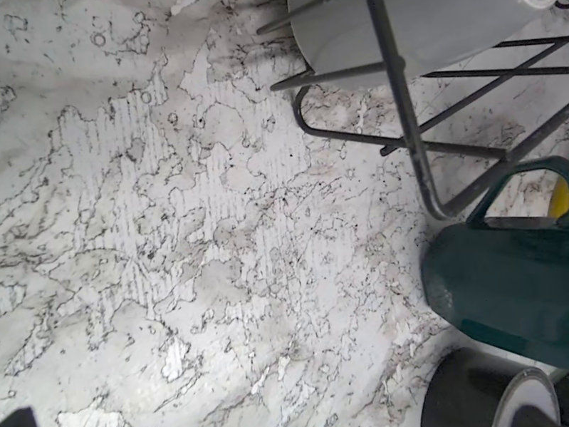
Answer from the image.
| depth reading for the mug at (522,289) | 11.0 inches |
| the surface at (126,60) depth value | 8.3 inches |
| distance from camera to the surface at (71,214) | 8.0 inches |
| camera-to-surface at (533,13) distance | 7.0 inches |
